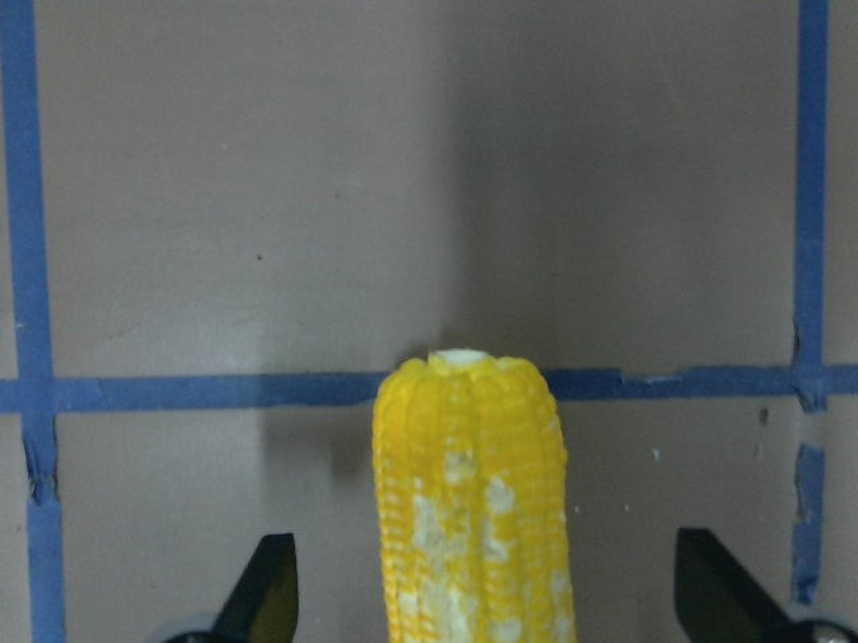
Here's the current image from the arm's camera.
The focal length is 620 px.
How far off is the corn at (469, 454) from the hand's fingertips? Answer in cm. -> 3.1
